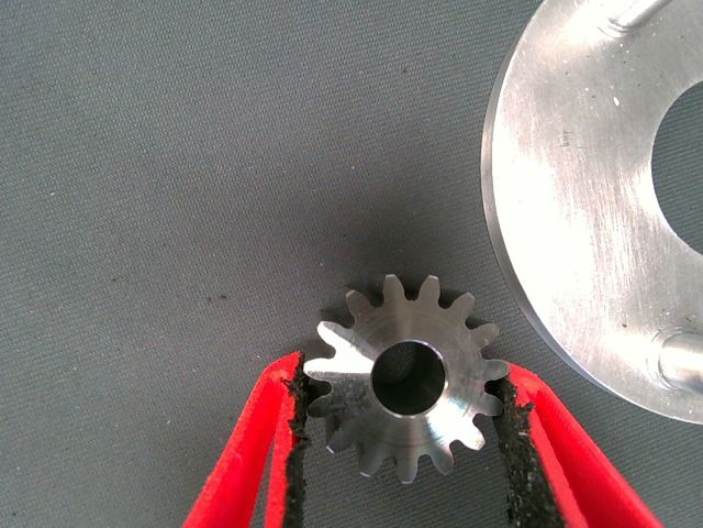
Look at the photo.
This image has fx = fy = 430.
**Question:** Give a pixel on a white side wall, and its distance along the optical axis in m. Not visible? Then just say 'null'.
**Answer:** null

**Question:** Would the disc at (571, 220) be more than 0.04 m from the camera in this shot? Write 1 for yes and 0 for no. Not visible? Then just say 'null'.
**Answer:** 1

